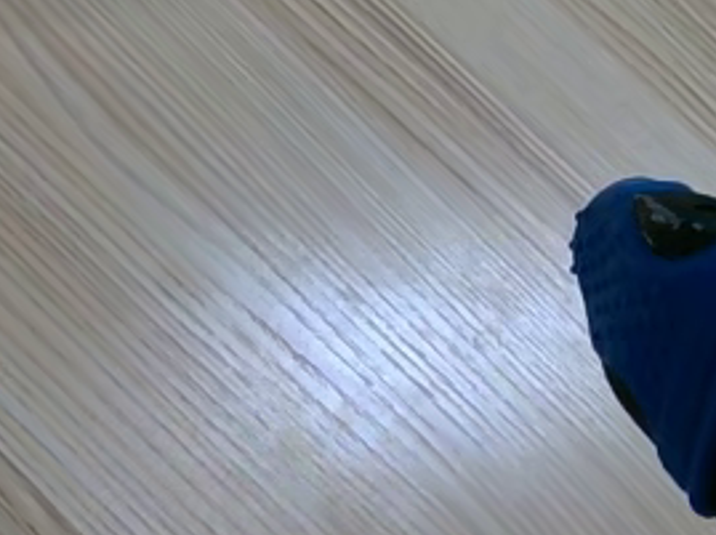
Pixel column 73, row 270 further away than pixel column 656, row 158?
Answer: nope
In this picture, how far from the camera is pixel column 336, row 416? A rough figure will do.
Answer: 32 cm
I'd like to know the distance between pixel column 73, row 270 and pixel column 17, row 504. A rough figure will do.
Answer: 7 cm
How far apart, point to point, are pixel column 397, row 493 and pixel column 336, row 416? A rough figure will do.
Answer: 3 cm
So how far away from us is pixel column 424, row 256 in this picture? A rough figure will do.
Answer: 34 cm
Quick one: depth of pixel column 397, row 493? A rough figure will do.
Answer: 32 cm
